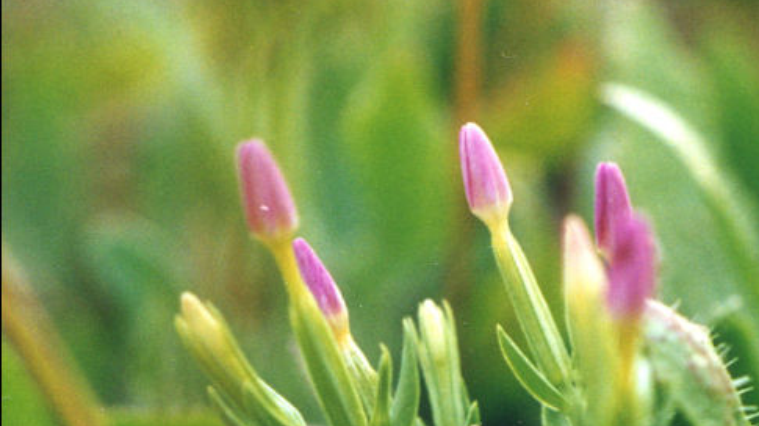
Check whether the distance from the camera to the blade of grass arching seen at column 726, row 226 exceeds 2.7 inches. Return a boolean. True
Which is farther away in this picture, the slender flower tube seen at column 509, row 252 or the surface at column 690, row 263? surface at column 690, row 263
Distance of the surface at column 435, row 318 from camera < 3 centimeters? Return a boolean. False
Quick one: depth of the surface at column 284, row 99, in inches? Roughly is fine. 6
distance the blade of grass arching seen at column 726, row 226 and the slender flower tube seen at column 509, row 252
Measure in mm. 39
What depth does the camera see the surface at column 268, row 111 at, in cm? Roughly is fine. 16
